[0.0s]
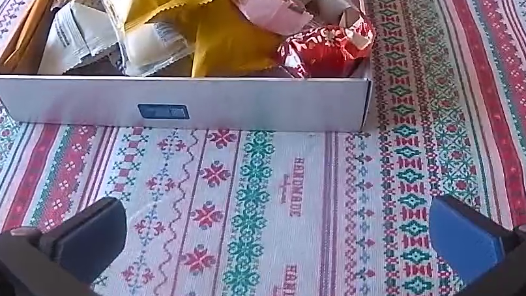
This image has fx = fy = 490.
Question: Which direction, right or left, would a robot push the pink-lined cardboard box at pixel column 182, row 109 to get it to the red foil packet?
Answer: right

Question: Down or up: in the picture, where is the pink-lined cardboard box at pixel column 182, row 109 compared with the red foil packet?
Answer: down

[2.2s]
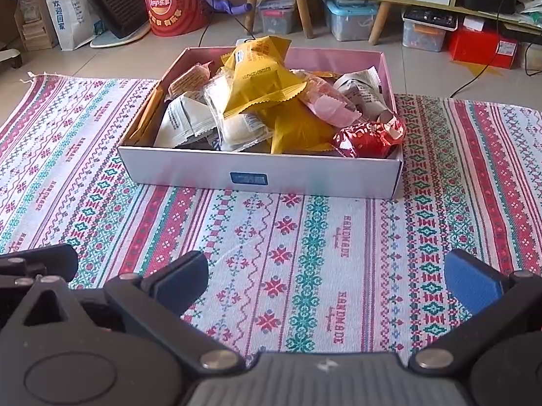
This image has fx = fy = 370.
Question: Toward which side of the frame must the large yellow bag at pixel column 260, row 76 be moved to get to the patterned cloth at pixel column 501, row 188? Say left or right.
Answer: right

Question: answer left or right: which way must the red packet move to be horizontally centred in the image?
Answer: left

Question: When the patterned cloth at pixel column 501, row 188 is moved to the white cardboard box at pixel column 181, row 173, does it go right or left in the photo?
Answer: left

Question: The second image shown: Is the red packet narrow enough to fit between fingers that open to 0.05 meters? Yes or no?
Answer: yes

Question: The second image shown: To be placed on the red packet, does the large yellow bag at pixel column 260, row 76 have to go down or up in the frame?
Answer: down

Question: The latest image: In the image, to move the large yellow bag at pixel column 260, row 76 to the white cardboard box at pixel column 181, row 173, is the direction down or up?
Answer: down

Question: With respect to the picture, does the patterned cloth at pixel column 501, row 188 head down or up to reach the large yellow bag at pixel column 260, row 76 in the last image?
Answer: up

